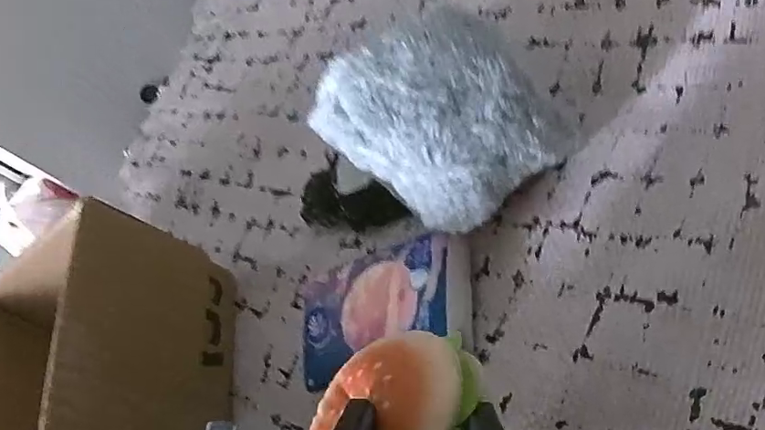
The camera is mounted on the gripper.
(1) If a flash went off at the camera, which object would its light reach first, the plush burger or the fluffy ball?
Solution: the plush burger
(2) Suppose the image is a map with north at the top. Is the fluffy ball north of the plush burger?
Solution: yes
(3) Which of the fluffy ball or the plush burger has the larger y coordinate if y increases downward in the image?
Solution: the plush burger
